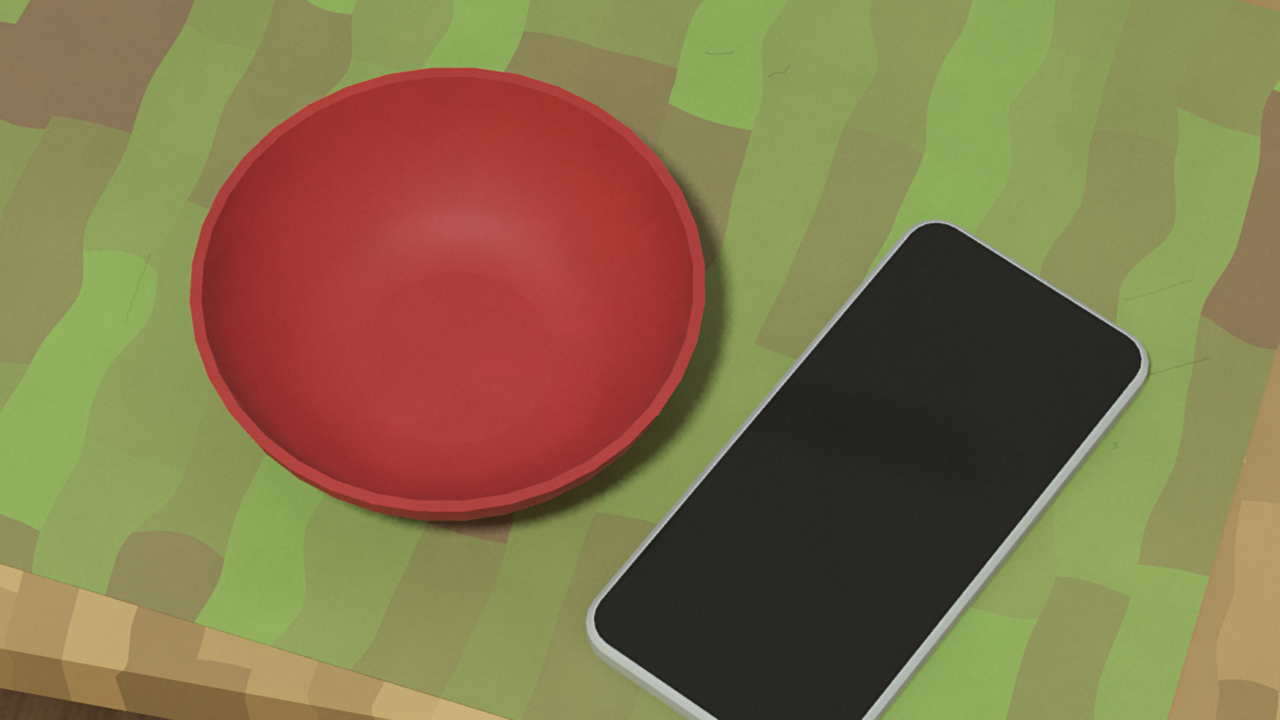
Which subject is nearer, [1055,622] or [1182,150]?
[1055,622]

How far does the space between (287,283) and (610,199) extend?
88 millimetres

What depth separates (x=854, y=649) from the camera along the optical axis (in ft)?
3.486

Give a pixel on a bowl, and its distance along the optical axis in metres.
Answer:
(447,292), 1.119 metres

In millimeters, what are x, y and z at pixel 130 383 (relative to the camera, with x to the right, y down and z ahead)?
(-135, 6, 1110)

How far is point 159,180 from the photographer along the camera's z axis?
1.141 metres

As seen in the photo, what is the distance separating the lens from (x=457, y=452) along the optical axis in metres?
1.095

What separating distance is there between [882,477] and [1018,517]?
3.7 cm

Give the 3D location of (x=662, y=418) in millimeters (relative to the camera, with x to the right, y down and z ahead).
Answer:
(6, 15, 1104)

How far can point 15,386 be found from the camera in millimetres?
1109

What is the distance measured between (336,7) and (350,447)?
0.143m

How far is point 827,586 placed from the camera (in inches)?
42.17

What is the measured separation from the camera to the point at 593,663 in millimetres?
1070

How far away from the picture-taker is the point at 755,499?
1.083 metres

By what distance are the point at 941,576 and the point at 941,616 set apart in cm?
1.1

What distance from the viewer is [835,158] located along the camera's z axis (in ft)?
3.754
